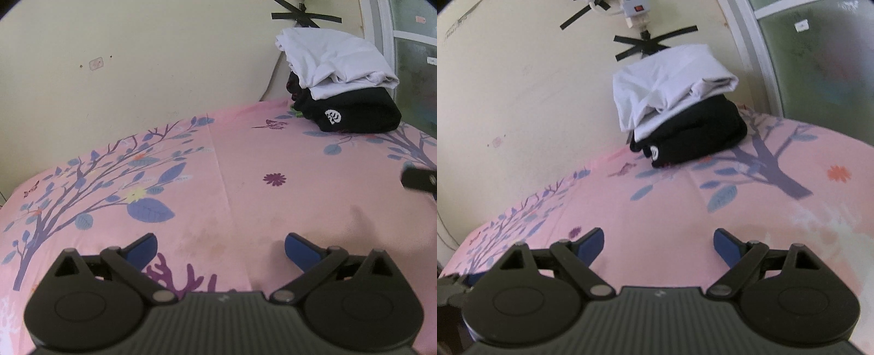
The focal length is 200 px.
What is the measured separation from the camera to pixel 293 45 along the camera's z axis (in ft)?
0.965

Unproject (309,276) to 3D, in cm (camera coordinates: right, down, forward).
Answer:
(3.3, 3.4, 6.9)

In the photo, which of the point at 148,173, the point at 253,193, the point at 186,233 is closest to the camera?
the point at 186,233

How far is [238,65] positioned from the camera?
40.2cm

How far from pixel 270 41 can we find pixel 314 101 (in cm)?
21.5

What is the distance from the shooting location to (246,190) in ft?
0.708

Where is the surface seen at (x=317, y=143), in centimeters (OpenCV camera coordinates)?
(14.3, -6.8, 28.2)

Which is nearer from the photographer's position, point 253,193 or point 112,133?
point 253,193

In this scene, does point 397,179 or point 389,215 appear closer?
point 389,215

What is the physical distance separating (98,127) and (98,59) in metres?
0.164

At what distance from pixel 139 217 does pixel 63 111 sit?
1.276 ft

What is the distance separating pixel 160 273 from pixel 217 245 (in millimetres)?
53

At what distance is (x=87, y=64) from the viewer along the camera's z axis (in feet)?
1.014

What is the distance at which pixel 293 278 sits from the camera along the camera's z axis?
0.128m

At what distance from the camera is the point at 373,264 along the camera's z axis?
0.223 ft

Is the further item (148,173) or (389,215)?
(148,173)

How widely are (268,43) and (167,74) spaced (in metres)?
0.245

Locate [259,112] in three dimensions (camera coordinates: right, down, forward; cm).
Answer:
(8.5, -17.8, 45.1)

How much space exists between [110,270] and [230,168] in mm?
204

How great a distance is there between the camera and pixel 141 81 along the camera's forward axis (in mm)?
373

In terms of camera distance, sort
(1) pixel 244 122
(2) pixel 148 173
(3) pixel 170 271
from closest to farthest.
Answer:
(3) pixel 170 271 → (2) pixel 148 173 → (1) pixel 244 122

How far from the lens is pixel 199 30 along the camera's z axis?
1.104ft

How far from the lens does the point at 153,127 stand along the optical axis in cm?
44.1
